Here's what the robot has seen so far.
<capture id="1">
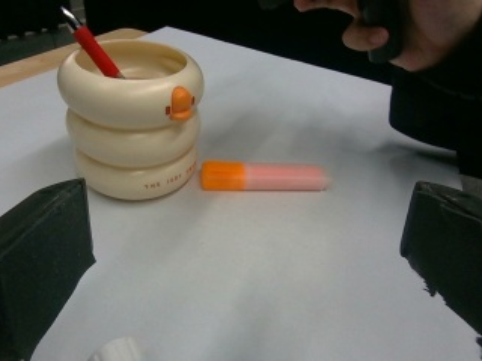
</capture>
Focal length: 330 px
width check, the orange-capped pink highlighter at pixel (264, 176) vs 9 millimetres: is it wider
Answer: Yep
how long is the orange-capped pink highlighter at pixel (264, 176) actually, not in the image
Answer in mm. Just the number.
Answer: 114
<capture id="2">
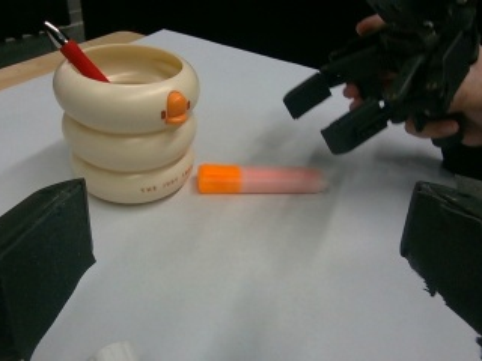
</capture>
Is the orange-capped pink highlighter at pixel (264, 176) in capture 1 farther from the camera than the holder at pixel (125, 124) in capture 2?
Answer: Yep
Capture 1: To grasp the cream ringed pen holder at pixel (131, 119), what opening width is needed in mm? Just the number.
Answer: 95
